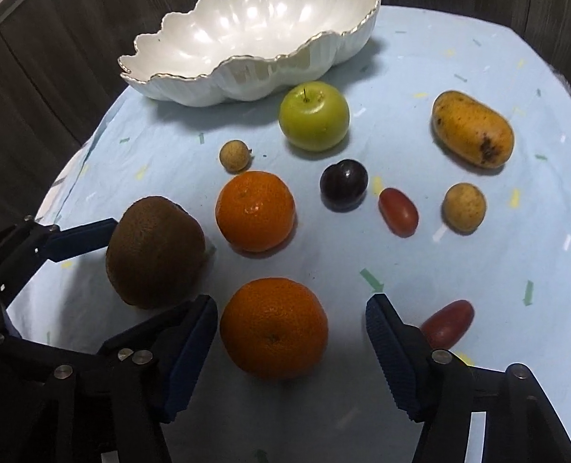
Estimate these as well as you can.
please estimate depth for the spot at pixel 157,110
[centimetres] 27.8cm
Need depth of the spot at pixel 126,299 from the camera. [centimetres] 14.1cm
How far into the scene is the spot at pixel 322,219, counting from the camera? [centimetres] 17.0cm
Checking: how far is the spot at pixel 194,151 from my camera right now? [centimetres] 22.9cm
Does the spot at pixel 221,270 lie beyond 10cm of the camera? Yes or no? yes
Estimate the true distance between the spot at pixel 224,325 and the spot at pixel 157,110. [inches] 10.3in
